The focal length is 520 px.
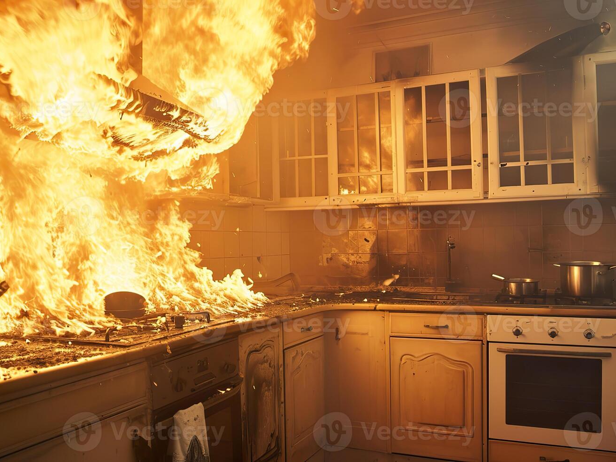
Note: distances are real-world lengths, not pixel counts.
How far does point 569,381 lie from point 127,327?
245cm

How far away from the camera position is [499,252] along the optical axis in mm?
3890

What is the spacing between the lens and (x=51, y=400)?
4.85 feet

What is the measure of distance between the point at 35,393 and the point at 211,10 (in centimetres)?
259

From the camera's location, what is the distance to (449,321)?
3174mm

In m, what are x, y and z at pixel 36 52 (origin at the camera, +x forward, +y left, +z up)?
(2.27, 1.20, 0.79)

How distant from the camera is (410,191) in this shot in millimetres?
3822

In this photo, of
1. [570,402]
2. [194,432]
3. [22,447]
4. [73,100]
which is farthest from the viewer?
[570,402]

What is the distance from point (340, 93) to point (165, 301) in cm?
211

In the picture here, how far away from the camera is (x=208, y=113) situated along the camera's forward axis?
3167 mm

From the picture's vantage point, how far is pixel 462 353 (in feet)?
10.3

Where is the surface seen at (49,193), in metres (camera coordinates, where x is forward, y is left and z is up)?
(2.46, 1.24, 0.18)

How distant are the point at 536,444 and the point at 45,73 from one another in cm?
326

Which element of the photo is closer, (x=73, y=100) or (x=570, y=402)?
(x=73, y=100)

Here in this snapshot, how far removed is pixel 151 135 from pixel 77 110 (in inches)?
14.0

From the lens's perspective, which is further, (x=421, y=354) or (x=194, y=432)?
(x=421, y=354)

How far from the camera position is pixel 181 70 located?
3.09 metres

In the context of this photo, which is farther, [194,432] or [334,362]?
[334,362]

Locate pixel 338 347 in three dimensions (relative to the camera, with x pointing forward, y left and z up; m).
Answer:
(3.41, -0.20, -0.77)

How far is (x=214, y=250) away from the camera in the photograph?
3.52 meters

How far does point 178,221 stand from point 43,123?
1035mm

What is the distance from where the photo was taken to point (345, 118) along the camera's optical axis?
13.2 feet

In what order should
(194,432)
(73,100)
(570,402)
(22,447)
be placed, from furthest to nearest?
(570,402), (73,100), (194,432), (22,447)
